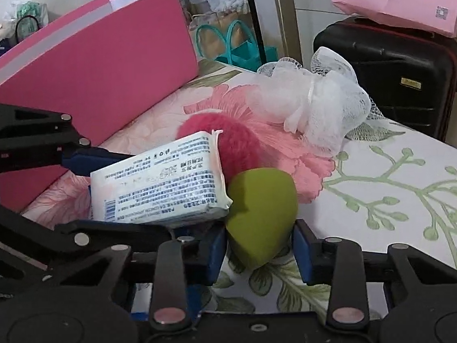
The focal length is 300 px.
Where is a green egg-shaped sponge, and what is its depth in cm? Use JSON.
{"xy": [261, 213], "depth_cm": 13.1}
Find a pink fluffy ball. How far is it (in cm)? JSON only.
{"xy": [231, 140], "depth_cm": 18.2}
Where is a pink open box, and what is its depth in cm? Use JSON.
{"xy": [90, 79], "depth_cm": 23.8}
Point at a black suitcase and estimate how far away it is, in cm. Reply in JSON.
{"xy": [396, 83], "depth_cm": 60.8}
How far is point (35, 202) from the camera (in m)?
0.229
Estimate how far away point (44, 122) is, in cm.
15.7
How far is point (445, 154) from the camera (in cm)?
19.1
